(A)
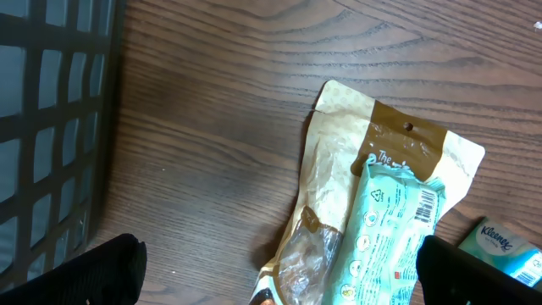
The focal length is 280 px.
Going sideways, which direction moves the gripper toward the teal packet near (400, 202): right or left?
right

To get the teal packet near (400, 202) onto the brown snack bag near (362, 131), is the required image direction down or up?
up

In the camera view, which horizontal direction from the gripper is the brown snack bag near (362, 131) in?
right

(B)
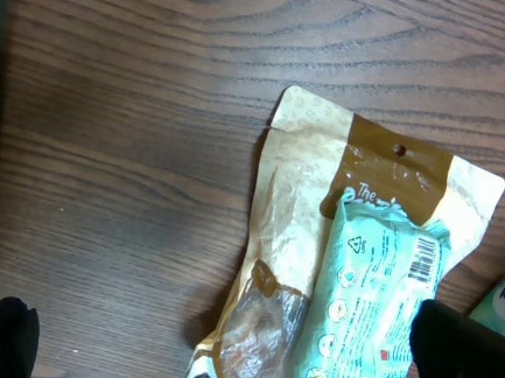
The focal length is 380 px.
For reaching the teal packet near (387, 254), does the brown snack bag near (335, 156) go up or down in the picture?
down

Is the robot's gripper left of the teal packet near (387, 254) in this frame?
Yes.

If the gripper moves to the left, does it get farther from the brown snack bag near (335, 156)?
Yes.

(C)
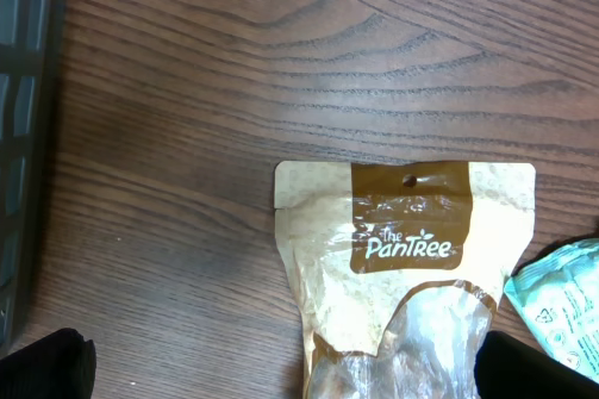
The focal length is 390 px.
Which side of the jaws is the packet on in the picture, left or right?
right

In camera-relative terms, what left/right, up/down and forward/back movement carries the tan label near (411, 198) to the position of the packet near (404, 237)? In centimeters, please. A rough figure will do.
0 to the left / 2 down / 0 forward

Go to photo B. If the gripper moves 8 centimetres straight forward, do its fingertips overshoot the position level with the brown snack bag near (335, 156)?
No.

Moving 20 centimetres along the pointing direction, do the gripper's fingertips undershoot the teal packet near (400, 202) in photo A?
No.

